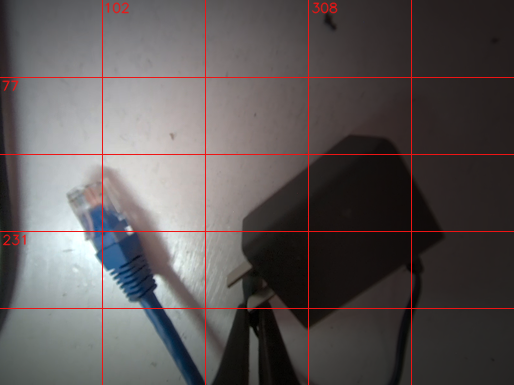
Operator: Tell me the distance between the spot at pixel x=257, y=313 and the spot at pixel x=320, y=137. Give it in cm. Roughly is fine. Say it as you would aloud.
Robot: Seven centimetres.
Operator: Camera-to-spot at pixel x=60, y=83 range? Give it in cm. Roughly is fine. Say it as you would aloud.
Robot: Seven centimetres.
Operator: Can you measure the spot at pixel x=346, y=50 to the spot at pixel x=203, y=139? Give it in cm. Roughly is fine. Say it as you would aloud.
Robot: Six centimetres.
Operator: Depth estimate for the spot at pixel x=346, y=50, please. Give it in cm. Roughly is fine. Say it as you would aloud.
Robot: Seven centimetres.
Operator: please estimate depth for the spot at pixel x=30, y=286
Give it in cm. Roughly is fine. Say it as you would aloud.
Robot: Nine centimetres.
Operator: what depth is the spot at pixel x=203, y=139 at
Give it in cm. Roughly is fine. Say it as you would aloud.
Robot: Eight centimetres.
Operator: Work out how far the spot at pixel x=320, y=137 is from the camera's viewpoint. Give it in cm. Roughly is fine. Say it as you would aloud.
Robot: Eight centimetres.
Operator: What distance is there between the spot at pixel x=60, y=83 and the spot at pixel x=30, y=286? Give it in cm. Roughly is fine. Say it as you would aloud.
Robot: Eight centimetres.
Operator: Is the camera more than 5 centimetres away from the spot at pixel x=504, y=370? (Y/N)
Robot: Y.
